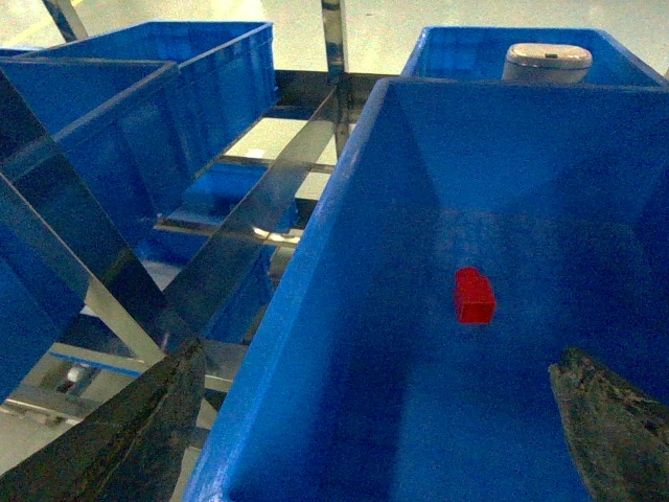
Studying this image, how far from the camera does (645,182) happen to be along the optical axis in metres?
0.488

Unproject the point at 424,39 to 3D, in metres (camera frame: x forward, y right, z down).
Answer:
(0.745, 0.152, -0.397)

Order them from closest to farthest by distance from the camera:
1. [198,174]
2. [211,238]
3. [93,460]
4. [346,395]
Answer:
[93,460]
[346,395]
[211,238]
[198,174]

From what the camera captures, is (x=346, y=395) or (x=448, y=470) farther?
(x=346, y=395)

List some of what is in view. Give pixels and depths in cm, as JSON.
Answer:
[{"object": "red block", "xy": [474, 296], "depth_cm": 41.2}]

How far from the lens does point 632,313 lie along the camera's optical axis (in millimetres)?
429

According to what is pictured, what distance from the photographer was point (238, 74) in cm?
77.7

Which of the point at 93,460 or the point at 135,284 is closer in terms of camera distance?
the point at 93,460

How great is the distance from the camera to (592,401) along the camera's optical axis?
0.085 meters

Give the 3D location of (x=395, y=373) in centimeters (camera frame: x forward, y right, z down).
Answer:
(38.9, 5.1, 10.7)

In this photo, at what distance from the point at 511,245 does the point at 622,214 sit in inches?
5.94

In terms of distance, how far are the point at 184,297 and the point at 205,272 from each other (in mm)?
45

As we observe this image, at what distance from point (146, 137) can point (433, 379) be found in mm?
445

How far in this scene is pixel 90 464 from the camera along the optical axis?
0.202ft

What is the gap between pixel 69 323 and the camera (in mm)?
439

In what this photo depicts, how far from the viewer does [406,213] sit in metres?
0.564

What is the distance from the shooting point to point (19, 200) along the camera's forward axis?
239 mm

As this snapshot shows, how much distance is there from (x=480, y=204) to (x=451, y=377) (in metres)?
0.267
